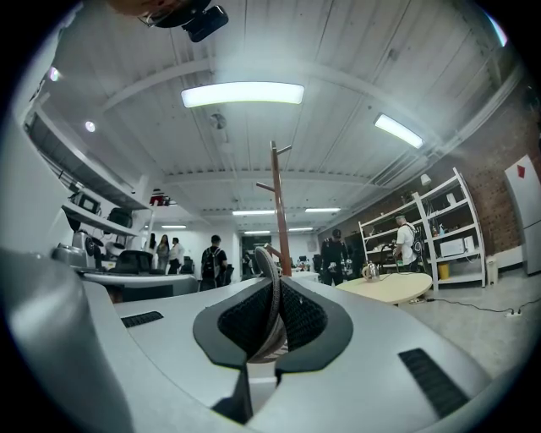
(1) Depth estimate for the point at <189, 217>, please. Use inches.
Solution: 158 in.
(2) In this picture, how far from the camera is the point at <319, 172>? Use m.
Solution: 2.52 m.
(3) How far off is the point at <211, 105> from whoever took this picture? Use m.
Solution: 1.13 m.
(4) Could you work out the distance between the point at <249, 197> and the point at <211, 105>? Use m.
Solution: 2.45 m.
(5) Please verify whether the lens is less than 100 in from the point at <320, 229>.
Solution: No.
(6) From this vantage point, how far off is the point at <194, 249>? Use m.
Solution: 4.13 m.
